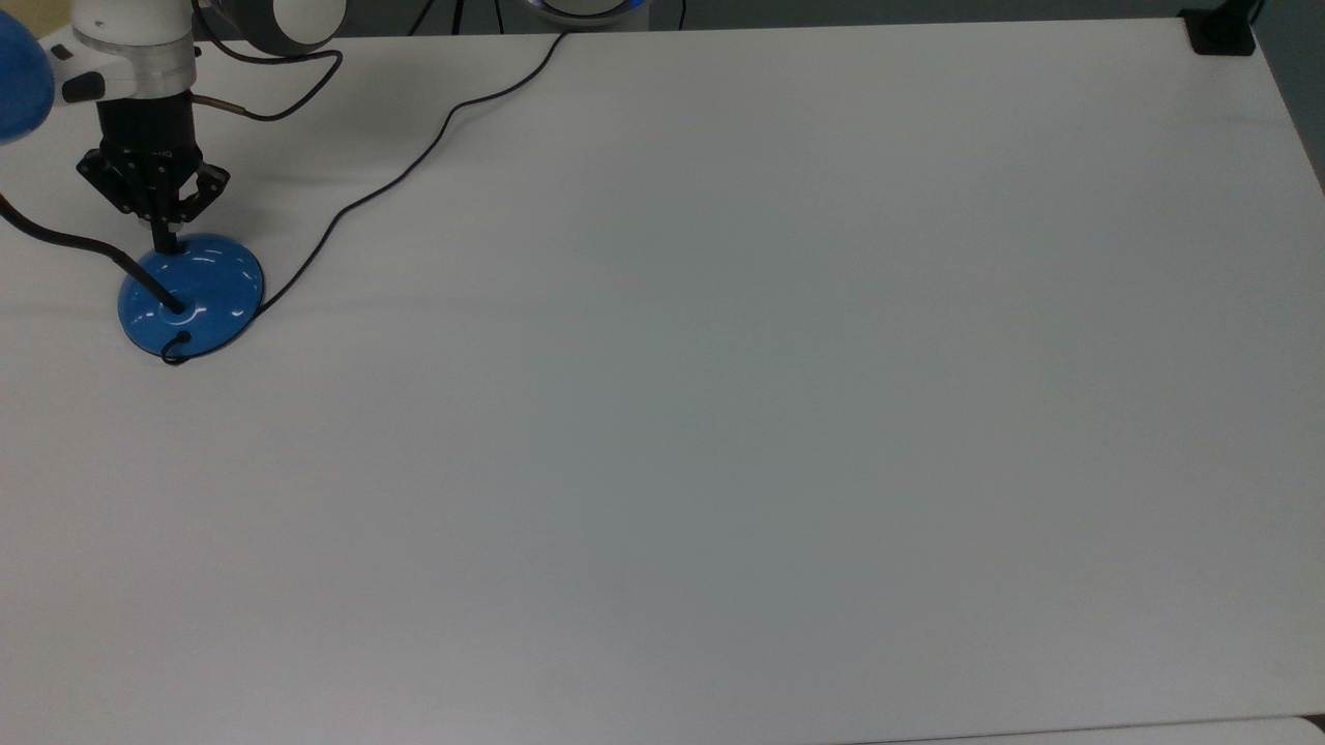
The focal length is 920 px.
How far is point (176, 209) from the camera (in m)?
0.875
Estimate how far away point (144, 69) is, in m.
0.747
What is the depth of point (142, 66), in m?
0.745
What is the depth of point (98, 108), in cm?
78.3
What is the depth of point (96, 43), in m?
0.728
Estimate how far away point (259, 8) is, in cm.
71.2
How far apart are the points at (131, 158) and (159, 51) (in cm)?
12.8
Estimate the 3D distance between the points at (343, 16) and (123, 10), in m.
0.162
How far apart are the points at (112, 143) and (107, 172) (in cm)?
6.2
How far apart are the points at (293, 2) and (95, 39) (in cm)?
16.2
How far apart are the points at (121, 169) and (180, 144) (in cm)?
7.0
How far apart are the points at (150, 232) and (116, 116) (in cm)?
14.2
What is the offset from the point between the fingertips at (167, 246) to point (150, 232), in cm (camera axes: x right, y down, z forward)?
-0.5, -1.1, -2.1
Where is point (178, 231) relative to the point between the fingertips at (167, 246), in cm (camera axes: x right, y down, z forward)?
2.0, -1.3, -1.6
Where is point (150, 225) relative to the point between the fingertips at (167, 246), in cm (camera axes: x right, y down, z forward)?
-0.2, -1.7, -2.6
